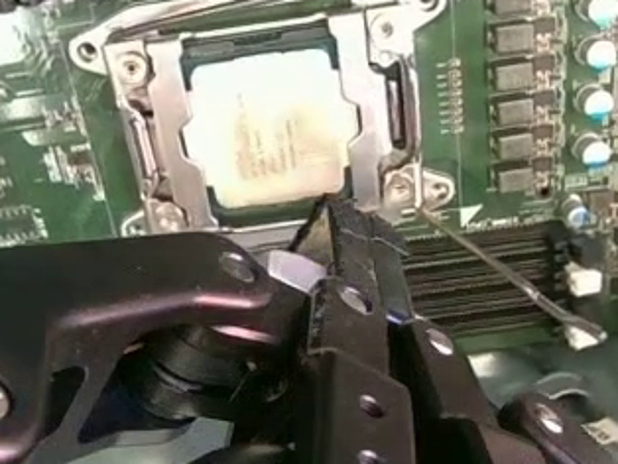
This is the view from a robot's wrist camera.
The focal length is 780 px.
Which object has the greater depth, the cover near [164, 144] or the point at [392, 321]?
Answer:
the cover near [164, 144]
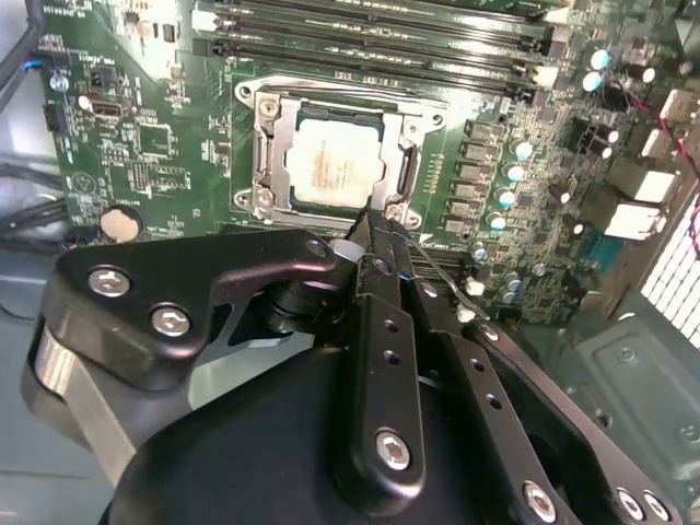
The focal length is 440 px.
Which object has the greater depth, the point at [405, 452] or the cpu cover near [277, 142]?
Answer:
the cpu cover near [277, 142]
